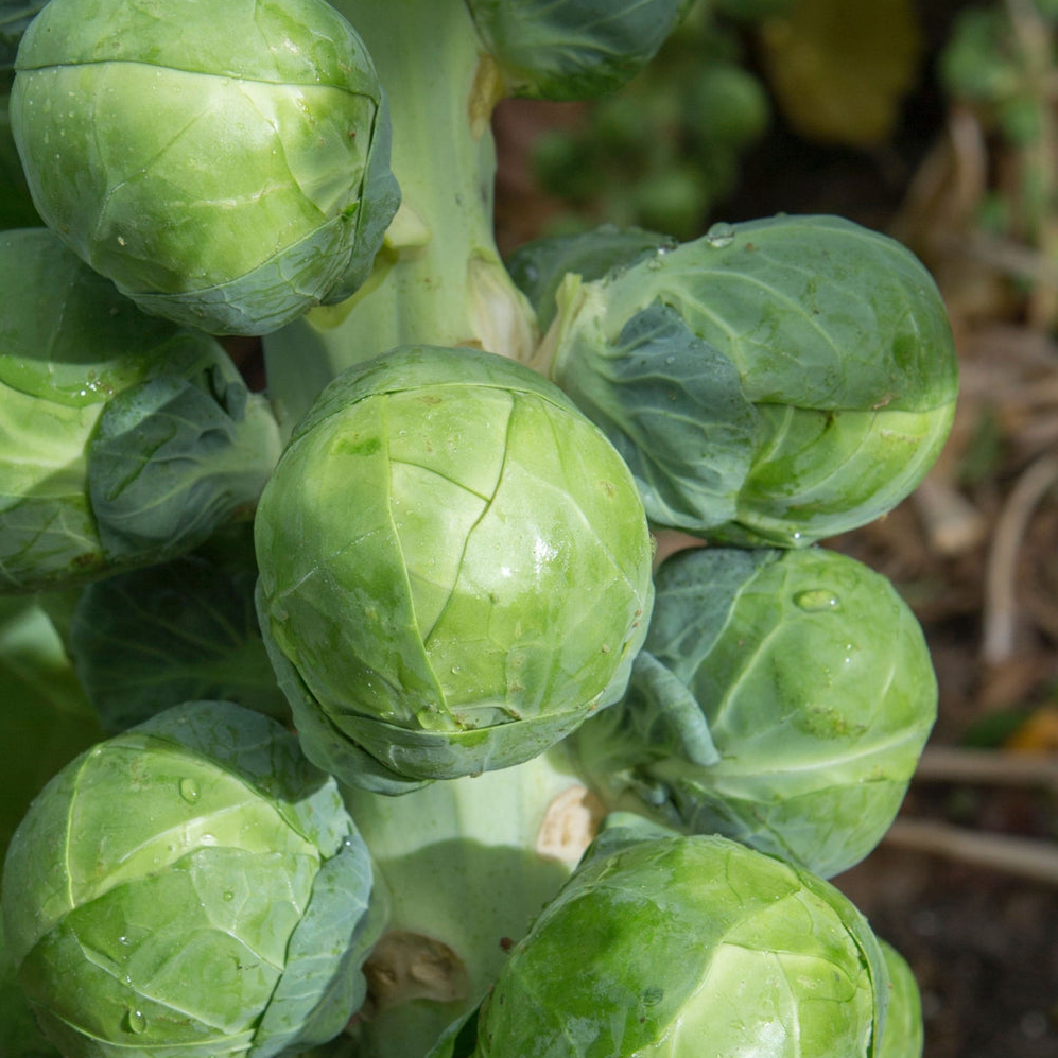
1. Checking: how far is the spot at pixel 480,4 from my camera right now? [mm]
214
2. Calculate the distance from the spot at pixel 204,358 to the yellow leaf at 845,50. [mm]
438
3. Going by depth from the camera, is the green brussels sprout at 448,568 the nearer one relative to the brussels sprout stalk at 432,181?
yes
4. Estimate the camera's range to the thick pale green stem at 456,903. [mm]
212
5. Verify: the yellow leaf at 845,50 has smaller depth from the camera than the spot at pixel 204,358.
no
